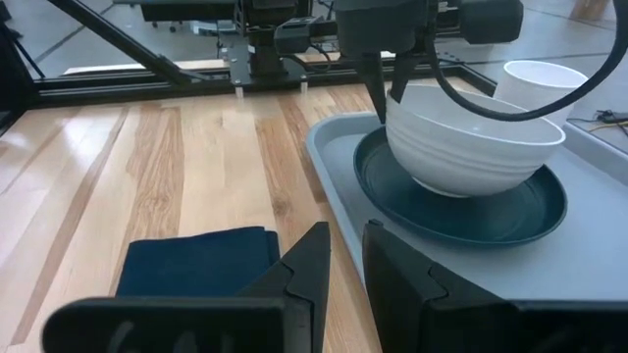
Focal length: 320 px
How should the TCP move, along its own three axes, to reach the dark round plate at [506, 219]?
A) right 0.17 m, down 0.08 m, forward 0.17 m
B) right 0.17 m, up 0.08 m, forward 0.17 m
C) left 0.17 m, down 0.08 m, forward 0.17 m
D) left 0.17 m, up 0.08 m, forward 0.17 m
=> A
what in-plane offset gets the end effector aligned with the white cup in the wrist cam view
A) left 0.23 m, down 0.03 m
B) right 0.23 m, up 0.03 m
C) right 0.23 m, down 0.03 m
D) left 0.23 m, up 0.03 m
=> B
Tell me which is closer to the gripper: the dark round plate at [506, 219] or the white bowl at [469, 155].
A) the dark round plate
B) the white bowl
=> B
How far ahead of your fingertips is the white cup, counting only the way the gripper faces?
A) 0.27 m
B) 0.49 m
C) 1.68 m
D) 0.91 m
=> A
